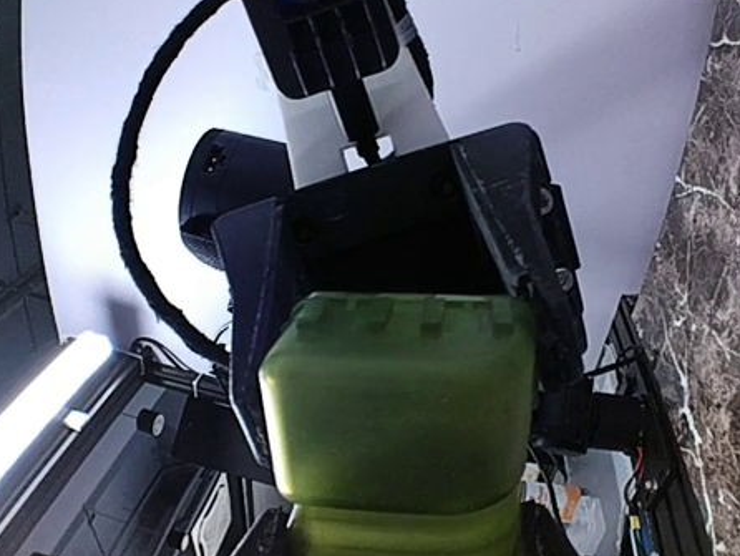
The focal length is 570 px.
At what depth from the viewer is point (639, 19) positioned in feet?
1.815

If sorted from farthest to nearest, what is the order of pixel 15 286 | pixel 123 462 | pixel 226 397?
pixel 123 462 → pixel 15 286 → pixel 226 397

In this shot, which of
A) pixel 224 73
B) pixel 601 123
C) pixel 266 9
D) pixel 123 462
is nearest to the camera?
pixel 266 9

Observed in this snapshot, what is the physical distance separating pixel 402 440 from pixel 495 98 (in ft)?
2.046

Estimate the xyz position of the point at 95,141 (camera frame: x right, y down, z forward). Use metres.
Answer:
(-0.405, -0.194, 0.752)

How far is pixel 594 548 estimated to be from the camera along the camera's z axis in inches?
23.70

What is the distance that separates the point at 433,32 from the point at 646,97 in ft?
0.869

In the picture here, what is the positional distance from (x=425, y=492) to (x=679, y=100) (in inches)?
26.39

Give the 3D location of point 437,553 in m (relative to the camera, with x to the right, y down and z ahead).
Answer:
(0.009, 0.041, 0.077)

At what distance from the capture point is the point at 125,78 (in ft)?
2.293

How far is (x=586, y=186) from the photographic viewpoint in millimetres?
663

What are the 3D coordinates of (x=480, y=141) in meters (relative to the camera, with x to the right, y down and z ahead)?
(0.028, -0.034, 0.140)

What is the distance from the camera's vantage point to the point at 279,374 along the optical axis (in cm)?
7.5

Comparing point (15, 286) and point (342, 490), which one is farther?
point (15, 286)

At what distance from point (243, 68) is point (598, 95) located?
0.434 m

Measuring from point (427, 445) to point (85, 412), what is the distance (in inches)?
32.86

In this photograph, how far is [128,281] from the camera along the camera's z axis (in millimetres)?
860

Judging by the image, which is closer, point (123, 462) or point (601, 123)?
point (601, 123)

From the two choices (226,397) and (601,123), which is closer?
(601,123)

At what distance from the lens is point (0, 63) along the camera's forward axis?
97.39 inches

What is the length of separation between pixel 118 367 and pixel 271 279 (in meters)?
0.849

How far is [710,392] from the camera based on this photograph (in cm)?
42.9

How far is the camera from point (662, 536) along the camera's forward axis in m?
0.447
